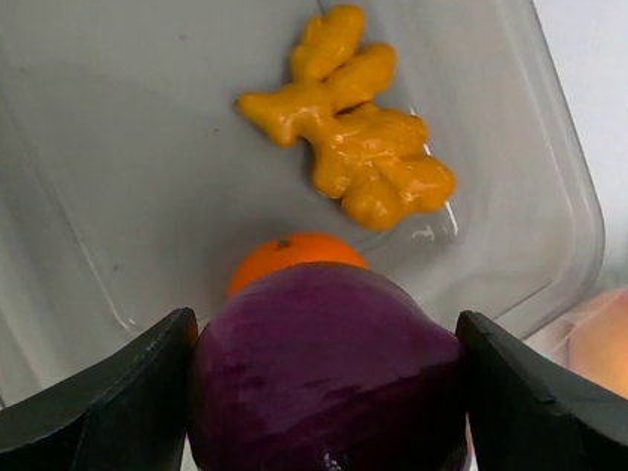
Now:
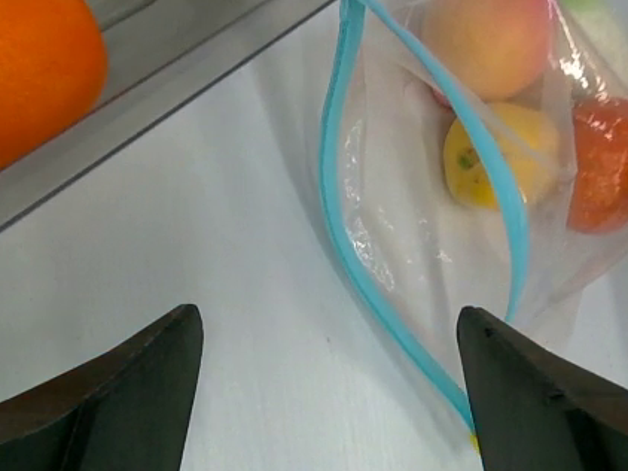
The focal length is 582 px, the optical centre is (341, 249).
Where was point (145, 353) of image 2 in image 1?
on the gripper
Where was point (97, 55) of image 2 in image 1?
hidden
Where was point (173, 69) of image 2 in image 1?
hidden
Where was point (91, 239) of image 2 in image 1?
hidden
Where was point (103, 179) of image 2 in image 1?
hidden
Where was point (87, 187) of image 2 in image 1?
hidden
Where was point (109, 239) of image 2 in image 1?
hidden
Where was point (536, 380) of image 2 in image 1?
on the gripper
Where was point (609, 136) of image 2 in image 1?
out of view
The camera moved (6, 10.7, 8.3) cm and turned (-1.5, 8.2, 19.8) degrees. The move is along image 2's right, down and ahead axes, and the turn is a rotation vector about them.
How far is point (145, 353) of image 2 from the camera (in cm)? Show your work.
In image 1: it moves with the camera, so can't triangulate
Estimated depth ~ 10.8 cm
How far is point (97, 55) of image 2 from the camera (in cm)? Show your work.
In image 1: hidden, so can't triangulate
Estimated depth ~ 19.1 cm
